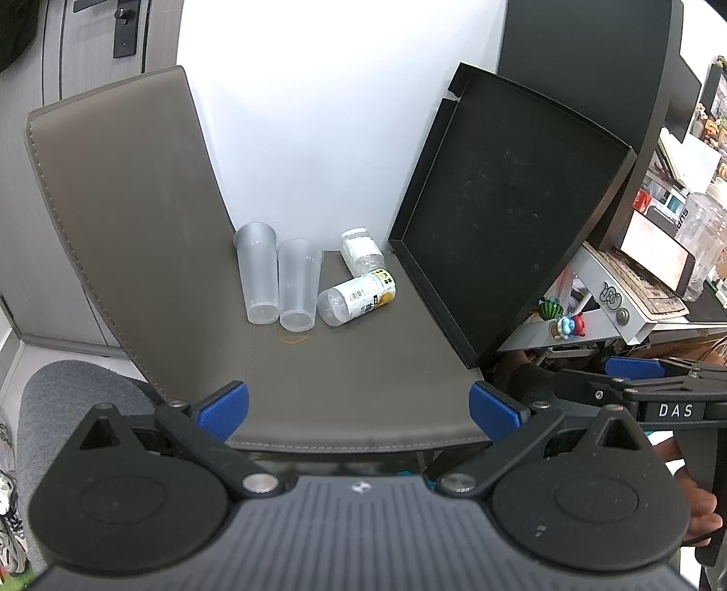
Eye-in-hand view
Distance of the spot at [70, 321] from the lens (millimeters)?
I'd estimate 644 millimeters.
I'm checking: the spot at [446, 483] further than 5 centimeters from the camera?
Yes
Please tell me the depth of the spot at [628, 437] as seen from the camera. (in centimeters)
Depth: 6.8 centimeters.
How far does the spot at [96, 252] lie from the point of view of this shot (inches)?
Estimated at 8.6 inches.
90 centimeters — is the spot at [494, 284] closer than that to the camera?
Yes
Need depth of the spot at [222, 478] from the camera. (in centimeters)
The spot at [222, 478] sits about 6.3 centimeters away.
